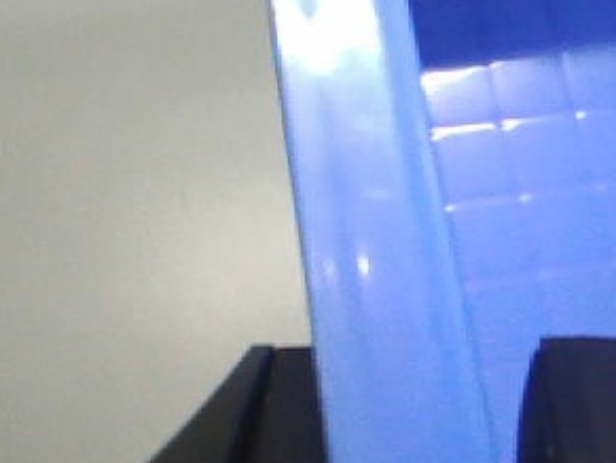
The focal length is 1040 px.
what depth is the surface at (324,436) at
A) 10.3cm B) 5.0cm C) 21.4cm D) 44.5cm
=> A
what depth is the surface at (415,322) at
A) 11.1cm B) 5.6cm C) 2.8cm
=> A
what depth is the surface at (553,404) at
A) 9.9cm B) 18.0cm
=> A
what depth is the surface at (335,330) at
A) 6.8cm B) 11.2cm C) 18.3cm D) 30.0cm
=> B
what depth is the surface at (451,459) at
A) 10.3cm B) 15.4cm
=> A
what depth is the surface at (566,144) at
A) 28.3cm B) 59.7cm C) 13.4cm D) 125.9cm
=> A
